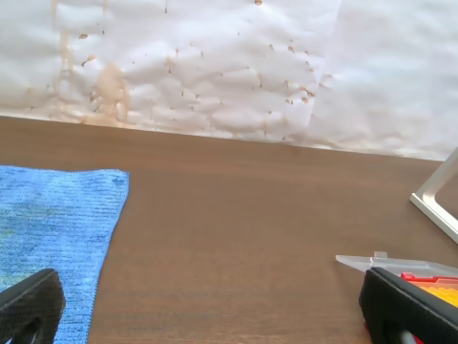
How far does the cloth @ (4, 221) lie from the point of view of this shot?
The camera is 13.4 inches from the cloth.
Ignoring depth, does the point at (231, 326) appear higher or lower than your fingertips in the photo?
The point at (231, 326) is lower in the photo.
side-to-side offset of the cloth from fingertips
Should be 9.2 inches left.
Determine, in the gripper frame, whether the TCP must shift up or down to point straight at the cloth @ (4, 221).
Shift down.
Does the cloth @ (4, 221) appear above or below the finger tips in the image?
In the image, the cloth @ (4, 221) is above the finger tips.
